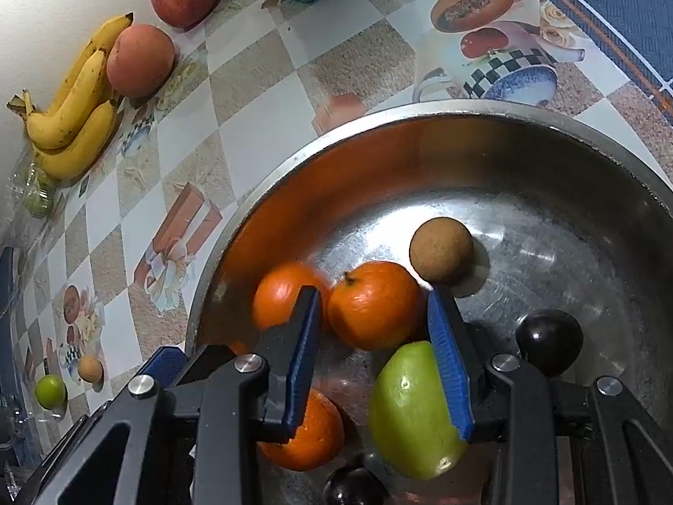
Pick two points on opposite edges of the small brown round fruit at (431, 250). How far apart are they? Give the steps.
Actual size ≈ 2.5 cm
Endpoints: (409, 250), (473, 250)
Size in the image = 473 - 409 = 64 px
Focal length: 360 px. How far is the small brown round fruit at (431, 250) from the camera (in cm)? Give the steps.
Depth = focal length · actual size / size in the image = 360 · 2.5 / 64 = 14.1 cm
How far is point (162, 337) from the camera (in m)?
0.20
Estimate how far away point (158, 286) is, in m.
0.22
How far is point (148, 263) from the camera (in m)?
0.23
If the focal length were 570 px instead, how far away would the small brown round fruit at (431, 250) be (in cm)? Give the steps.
Depth = focal length · actual size / size in the image = 570 · 2.5 / 64 = 22.3 cm
